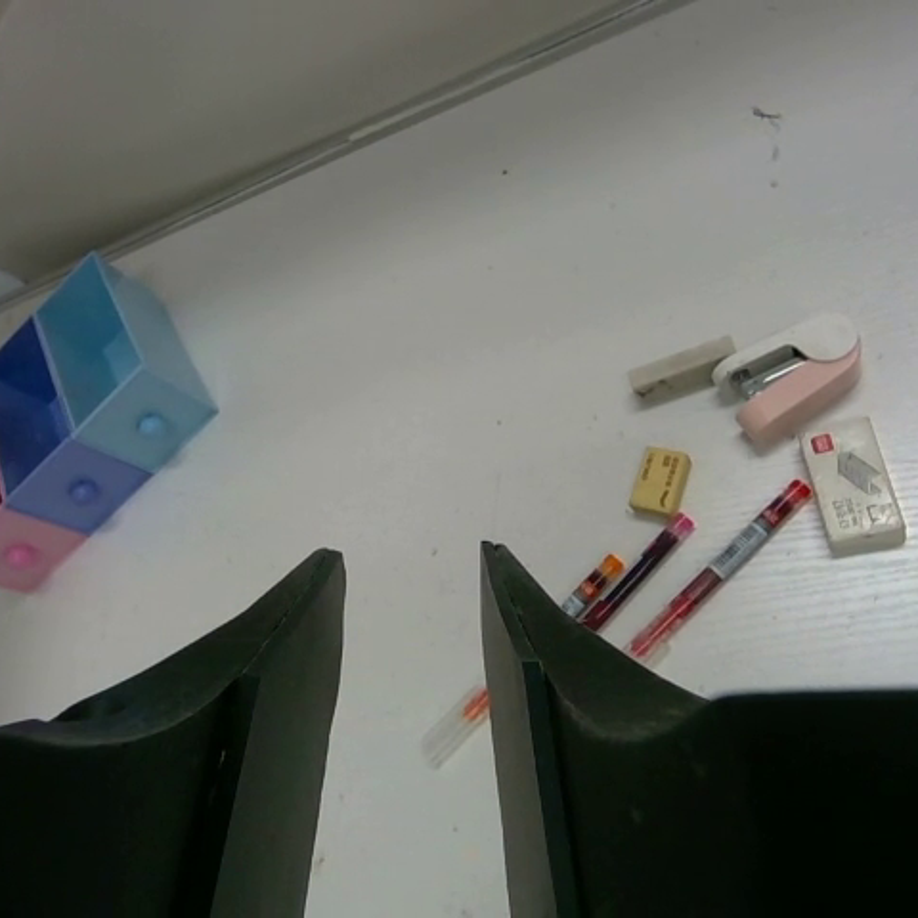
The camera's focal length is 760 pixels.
Input: Is the left half of the image free of the beige eraser seen at (x=683, y=366)?
Output: yes
Input: Sweeping the beige eraser seen at (x=683, y=366) farther from the white packet seen at (x=853, y=488): fingers go on which side of the beige eraser seen at (x=683, y=366), right or left, in the camera view?
Output: right
Input: Swinging the camera left or right: which one points it more away from the pink-and-white stapler?
Output: left
Input: To get the pink-and-white stapler more centred, should the arm rotate the camera a bit right?
Output: yes
Input: Were the wrist camera rolled upside down about its lens axis, would the white packet seen at (x=853, y=488) show up to the left or right of the small yellow eraser seen at (x=658, y=480)?
Output: left
